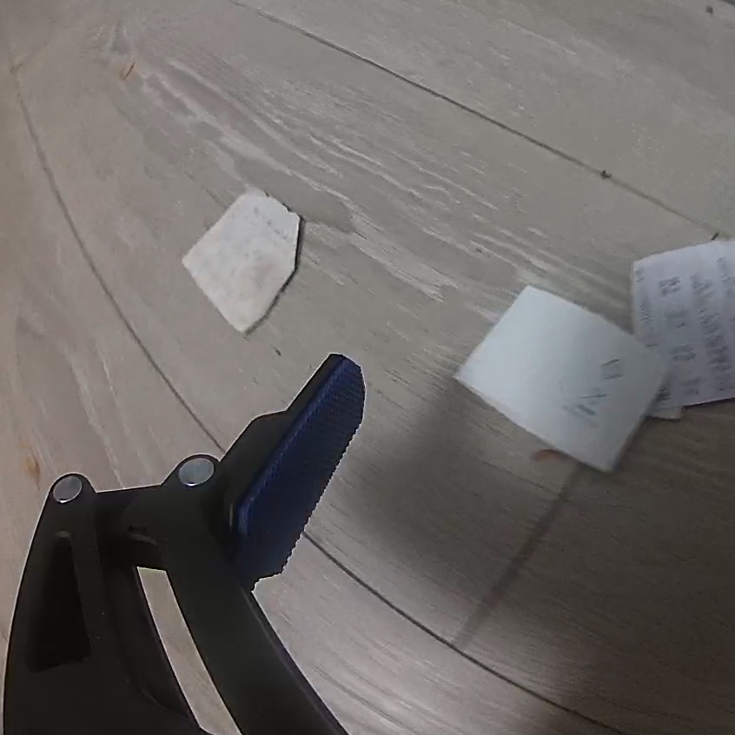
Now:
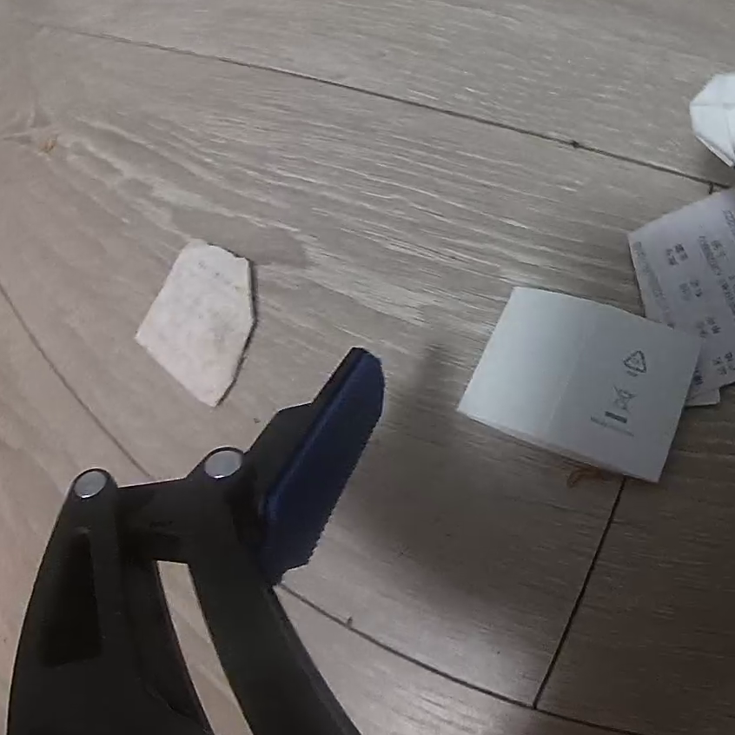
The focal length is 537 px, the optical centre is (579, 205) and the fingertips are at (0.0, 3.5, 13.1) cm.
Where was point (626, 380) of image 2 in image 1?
[601, 381]
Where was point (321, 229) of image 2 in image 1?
[369, 203]
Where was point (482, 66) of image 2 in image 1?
[537, 89]
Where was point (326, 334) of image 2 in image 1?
[354, 291]
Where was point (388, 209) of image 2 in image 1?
[431, 198]
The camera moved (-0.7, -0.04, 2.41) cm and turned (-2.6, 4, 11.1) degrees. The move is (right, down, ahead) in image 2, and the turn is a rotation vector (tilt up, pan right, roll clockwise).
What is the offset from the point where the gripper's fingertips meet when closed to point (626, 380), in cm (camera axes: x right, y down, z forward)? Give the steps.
Match in image 1: (601, 381)
Lens distortion: small
With the camera's turn undone = (601, 381) rotated by (2.6, -4, -11.1) degrees = (594, 350)
Parallax in x = 594 - 626 = -32 px
Pixels from centre = 594 - 579 = 15 px
Depth = (focal length * move right - pixels from centre * move ahead) / parallax = (537 * (-0.7) - 15 * 2.41) / (-32) = (-375.9 - 36.15) / (-32) = -412.05 / (-32) = 12.9 cm
Right of the camera ~ 1.2 cm
Down from the camera ~ 4.4 cm
Offset = (right, down, depth) - fingertips = (1.2, 4.4, 12.9) - (0.0, 3.5, 13.1) = (1.2, 0.9, -0.2) cm
If I closed now, would that point be between the fingertips? yes
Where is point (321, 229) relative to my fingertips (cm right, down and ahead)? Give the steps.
Match in image 1: (369, 203)
Lens distortion: too large to triangulate
Estimated depth ~ 16.5 cm
Right of the camera ~ -8.7 cm
Down from the camera ~ 0.8 cm
Offset = (right, down, depth) - fingertips = (-8.7, 0.8, 16.5) - (0.0, 3.5, 13.1) = (-8.7, -2.7, 3.4) cm
If I closed now, would that point be between the fingertips? no
